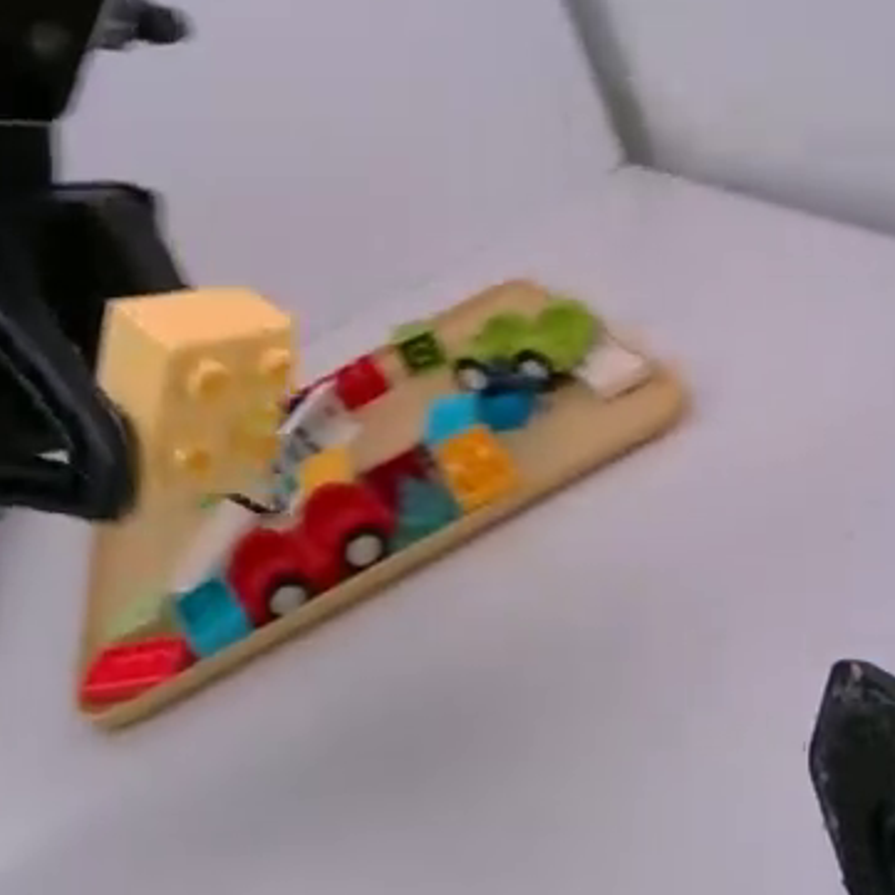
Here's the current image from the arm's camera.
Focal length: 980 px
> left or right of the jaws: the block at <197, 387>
left
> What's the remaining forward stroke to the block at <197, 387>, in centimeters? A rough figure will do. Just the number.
9
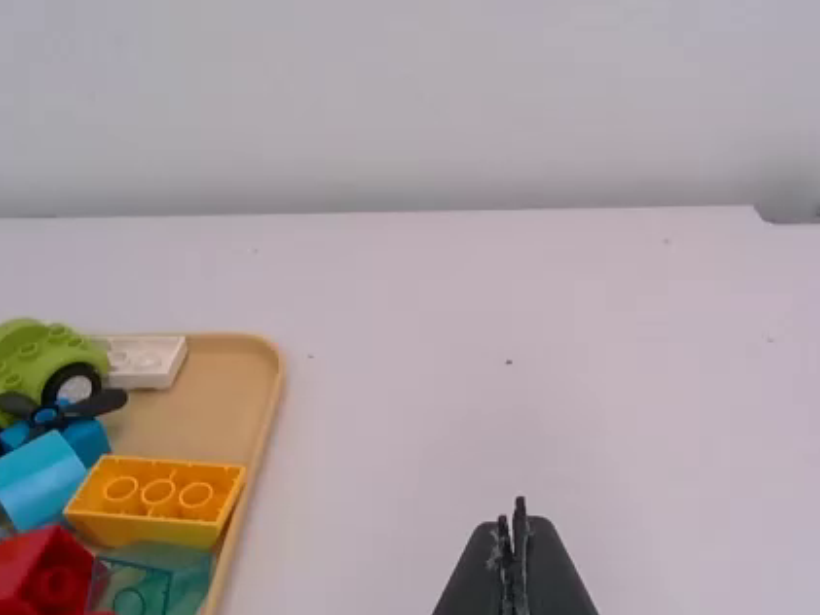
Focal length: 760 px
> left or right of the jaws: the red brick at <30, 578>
left
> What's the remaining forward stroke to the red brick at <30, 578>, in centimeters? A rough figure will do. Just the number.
12
